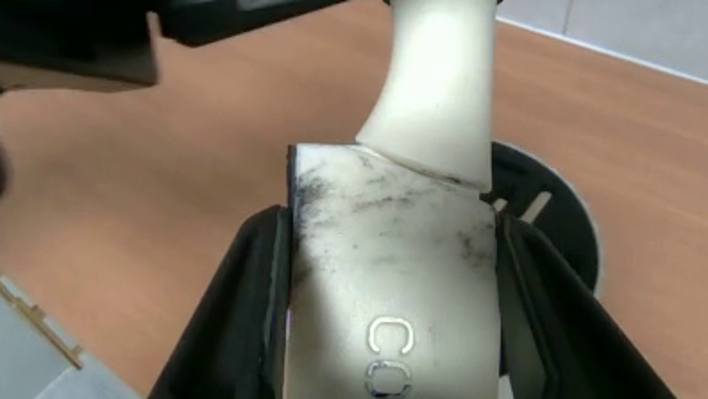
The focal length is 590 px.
Query: depth from camera for the point at [449, 201]
Options: 5.7 cm | 11.8 cm
Result: 11.8 cm
Query: Can you tell how far the point at [118, 242] is from the camera?
Options: 116.2 cm | 485.5 cm | 237.5 cm | 56.8 cm
Result: 56.8 cm
Query: Quick one: how much further out is the point at [217, 86] than the point at [412, 195]?
Options: 124.2 cm | 16.1 cm | 62.9 cm | 31.8 cm
Result: 62.9 cm
